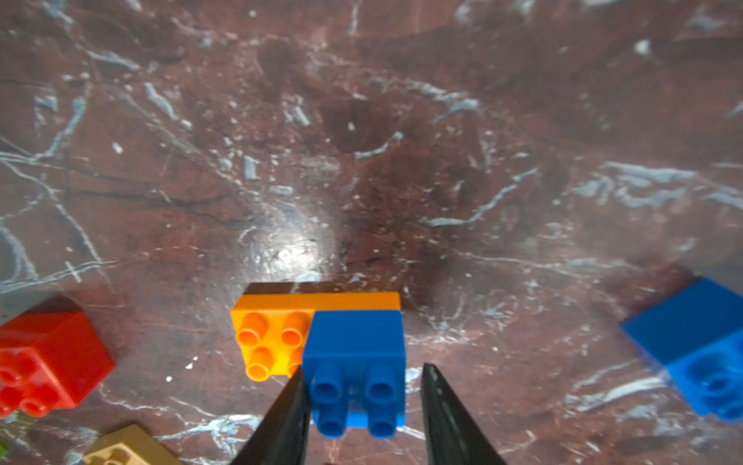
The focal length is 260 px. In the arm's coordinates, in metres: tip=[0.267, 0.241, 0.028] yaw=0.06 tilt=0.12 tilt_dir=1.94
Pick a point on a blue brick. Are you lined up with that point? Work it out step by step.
Blue brick: at (354, 349)
Spot straight below the gripper: (367, 377)
Error right in the picture ~ -0.004 m
Error up in the picture ~ 0.019 m
Picture right, in the arm's axes = (cos(yaw), sin(yaw)) = (cos(0.06), sin(0.06)) = (0.998, 0.060)
Picture up, in the arm's axes = (-sin(yaw), cos(yaw)) = (-0.060, 0.998)
Move = error right * picture right + error up * picture up = -0.004 * (0.998, 0.060) + 0.019 * (-0.060, 0.998) = (-0.005, 0.019) m
Target = tip + move = (0.267, 0.241) + (-0.005, 0.019) = (0.262, 0.260) m
Distance to move = sqrt((-0.005)**2 + 0.019**2) = 0.01965 m
Lined up (within 0.02 m)? 0.01965 < 0.02, so yes
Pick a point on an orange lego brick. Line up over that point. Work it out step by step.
Orange lego brick: at (272, 318)
Spot straight below the gripper: (367, 377)
Error right in the picture ~ -0.036 m
Error up in the picture ~ 0.016 m
Picture right, in the arm's axes = (cos(yaw), sin(yaw)) = (cos(0.06), sin(0.06)) = (0.998, 0.060)
Picture up, in the arm's axes = (-sin(yaw), cos(yaw)) = (-0.060, 0.998)
Move = error right * picture right + error up * picture up = -0.036 * (0.998, 0.060) + 0.016 * (-0.060, 0.998) = (-0.037, 0.014) m
Target = tip + move = (0.267, 0.241) + (-0.037, 0.014) = (0.230, 0.255) m
Distance to move = sqrt((-0.037)**2 + 0.014**2) = 0.040 m
Already lined up (within 0.02 m)? 0.040 >= 0.02, so no
